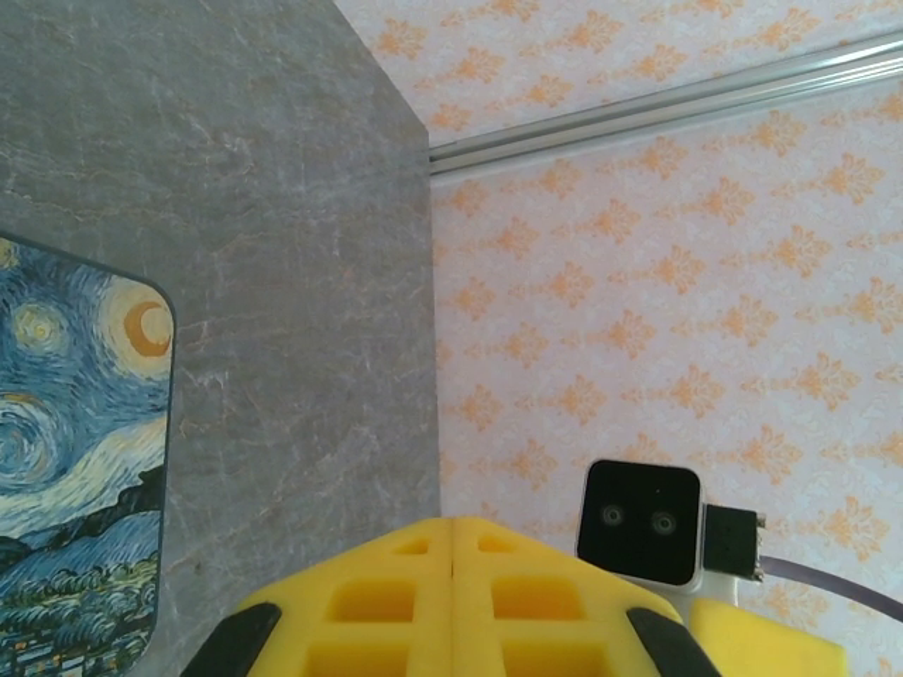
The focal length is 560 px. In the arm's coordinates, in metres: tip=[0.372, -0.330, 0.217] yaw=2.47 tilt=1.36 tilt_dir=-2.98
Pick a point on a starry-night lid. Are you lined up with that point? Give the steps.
Starry-night lid: at (86, 330)
Going straight down, the gripper lands: left of the image
Gap right in the image ≈ 0.018 m
Gap up in the image ≈ 0.063 m
Image right, in the arm's axes = (cos(yaw), sin(yaw)) = (cos(2.47), sin(2.47)) = (-0.783, 0.622)
Image up, in the arm's axes = (-sin(yaw), cos(yaw)) = (-0.622, -0.783)
Move = gap right × image right + gap up × image up = 0.018 × (-0.783, 0.622) + 0.063 × (-0.622, -0.783) = (-0.053, -0.038) m
Target = tip + move = (0.372, -0.330) + (-0.053, -0.038) = (0.319, -0.368) m
Distance to move = √((-0.053)² + (-0.038)²) = 0.065 m
Lined up (within 0.02 m)? 0.065 ≥ 0.02, so no
